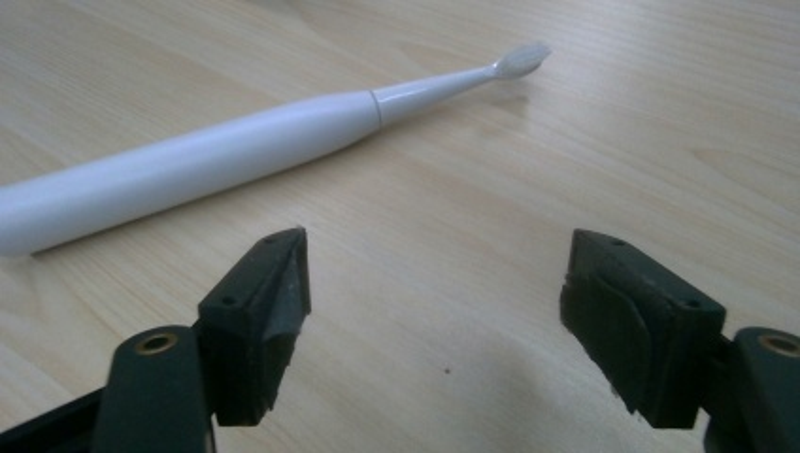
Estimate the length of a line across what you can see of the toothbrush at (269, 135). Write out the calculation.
True size ≈ 2.4 cm
Edge pixels: (263, 112), (280, 170)
Apparent size = √((280 − 263)² + (170 − 112)²) = 60 px
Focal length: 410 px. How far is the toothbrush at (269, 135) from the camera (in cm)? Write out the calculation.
Depth = focal length × true size / apparent size = 410 × 2.4 / 60 = 16.4 cm
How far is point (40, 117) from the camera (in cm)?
20.2
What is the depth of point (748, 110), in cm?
18.9
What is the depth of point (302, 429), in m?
0.13
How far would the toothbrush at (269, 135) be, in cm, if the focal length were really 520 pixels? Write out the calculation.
Depth = focal length × true size / apparent size = 520 × 2.4 / 60 = 20.8 cm
